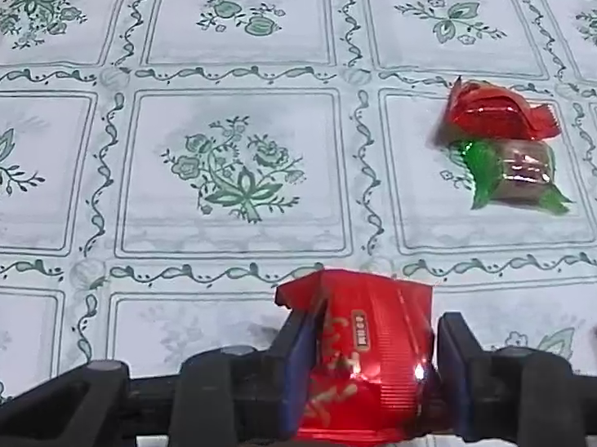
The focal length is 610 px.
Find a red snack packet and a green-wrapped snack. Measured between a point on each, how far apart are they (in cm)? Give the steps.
Red snack packet: pixel (370, 376), depth ≈ 13.0 cm
Green-wrapped snack: pixel (510, 170), depth ≈ 22.9 cm
Gap in the image plane ≈ 7.0 cm
Depth gap = 22.9 - 13.0 = 9.9 cm
Total distance = √(gap in the image plane² + depth gap²) = √(7.0² + 9.9²) = 12.1 cm
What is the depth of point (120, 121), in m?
0.229
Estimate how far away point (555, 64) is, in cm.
28.8
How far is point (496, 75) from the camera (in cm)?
27.5
